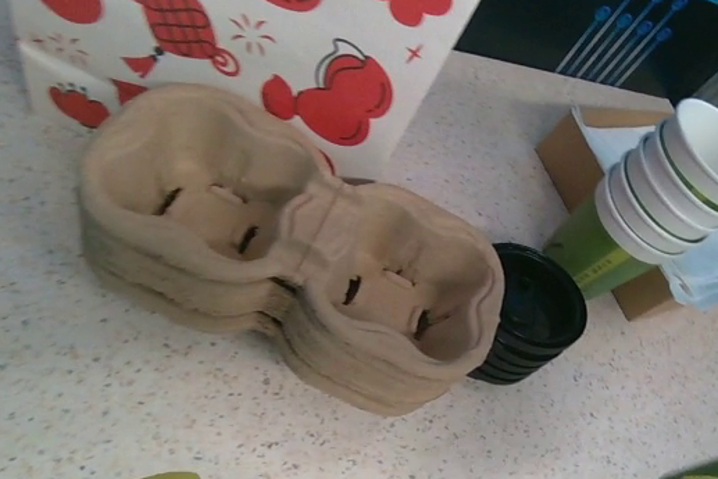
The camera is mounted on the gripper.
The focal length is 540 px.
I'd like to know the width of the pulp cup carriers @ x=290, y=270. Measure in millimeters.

99 mm

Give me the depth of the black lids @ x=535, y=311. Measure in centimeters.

39.3 cm

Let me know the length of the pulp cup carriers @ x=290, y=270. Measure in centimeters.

21.0 cm

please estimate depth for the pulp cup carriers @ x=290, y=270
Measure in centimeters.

25.6 cm

